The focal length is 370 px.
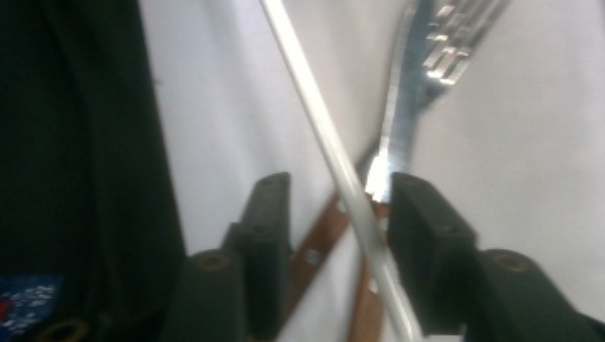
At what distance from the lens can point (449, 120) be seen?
173 mm

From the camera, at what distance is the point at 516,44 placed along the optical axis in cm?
17.4

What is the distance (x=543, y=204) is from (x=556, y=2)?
98 mm

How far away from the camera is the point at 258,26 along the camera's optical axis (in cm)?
17.2

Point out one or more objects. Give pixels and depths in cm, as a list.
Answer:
- fork (457, 32): 17.3 cm

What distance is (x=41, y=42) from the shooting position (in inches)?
8.25

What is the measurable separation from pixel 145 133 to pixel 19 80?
9.0 cm

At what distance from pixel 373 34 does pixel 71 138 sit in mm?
169

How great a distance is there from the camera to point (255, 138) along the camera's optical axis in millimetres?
171

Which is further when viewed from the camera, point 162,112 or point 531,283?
point 162,112

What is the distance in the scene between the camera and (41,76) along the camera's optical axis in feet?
0.670

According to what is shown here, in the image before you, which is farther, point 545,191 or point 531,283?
point 545,191

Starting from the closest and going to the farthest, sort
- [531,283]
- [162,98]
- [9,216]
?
[531,283], [162,98], [9,216]

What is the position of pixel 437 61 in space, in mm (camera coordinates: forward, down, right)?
(170, -51, 63)

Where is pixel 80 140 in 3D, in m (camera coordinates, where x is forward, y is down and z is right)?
(0.203, -0.017, -0.123)

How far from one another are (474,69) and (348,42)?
6.2 centimetres

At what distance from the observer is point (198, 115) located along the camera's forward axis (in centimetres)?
17.1

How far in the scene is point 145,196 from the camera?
0.172 metres
